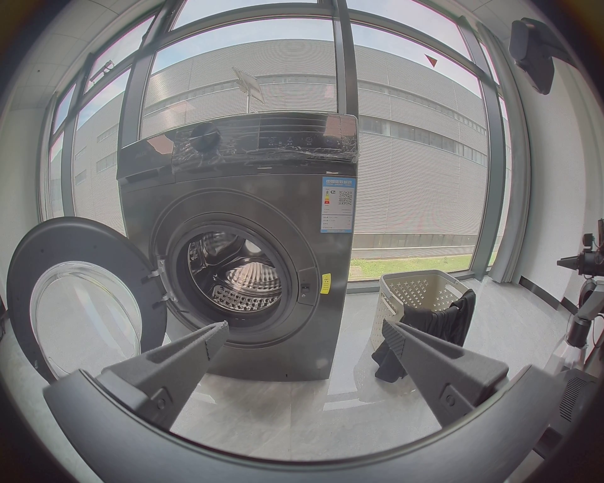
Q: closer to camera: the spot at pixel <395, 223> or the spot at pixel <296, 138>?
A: the spot at pixel <296, 138>
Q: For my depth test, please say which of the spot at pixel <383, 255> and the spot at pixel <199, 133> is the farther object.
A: the spot at pixel <383, 255>
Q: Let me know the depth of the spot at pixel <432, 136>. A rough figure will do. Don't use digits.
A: eighty centimetres
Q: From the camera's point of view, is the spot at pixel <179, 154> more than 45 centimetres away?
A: no
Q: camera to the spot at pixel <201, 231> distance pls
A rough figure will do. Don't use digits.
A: thirty-three centimetres
